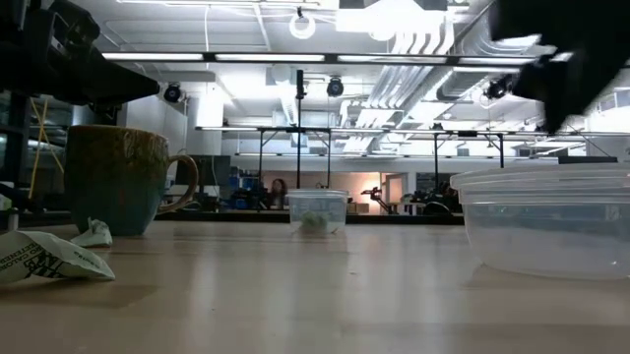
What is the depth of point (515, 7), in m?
0.29
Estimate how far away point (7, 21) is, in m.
0.36
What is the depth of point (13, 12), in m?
0.37
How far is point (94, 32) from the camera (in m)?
0.42
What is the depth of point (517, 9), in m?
0.29
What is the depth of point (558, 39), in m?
0.31
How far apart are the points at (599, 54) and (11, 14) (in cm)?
58.6
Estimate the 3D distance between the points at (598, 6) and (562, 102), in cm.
8.8
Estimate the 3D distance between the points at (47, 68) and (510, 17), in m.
0.44
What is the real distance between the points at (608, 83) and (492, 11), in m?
0.13
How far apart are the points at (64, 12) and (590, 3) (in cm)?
51.5
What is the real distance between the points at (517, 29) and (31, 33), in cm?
46.4
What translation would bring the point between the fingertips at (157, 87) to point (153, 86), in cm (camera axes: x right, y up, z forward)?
0.2, -0.3, -1.3
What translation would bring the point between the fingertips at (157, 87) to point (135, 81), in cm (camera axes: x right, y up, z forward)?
-1.5, 0.1, -2.3
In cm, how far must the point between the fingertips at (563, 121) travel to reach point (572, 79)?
3.6
